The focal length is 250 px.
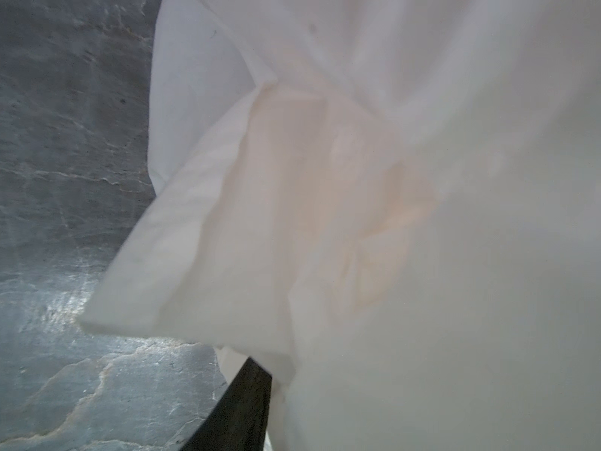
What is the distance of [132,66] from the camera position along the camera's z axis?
0.373 feet

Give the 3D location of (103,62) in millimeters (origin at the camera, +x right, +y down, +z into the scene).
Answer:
(-82, -64, 110)

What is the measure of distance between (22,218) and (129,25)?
0.086 meters

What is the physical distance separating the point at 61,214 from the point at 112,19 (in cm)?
7.9

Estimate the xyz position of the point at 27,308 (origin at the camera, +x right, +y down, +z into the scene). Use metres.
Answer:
(-0.114, 0.032, 0.116)

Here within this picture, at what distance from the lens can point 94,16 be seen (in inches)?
4.18

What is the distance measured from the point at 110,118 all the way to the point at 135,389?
0.124m

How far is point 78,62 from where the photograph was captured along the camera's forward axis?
0.351ft

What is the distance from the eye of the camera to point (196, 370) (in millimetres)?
150

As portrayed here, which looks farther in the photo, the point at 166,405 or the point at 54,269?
the point at 166,405

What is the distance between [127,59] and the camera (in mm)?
113

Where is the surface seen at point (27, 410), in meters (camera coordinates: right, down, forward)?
(-0.119, 0.076, 0.123)

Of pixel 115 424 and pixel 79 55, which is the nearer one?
pixel 79 55

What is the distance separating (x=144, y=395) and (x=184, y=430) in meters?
0.033

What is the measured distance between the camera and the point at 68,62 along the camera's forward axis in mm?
106

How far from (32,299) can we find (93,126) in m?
0.073

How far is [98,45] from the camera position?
0.356 ft

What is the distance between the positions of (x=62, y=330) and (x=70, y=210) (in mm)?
51

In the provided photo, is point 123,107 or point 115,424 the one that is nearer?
point 123,107

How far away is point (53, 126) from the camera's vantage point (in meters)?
0.108

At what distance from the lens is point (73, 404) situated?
5.09 inches
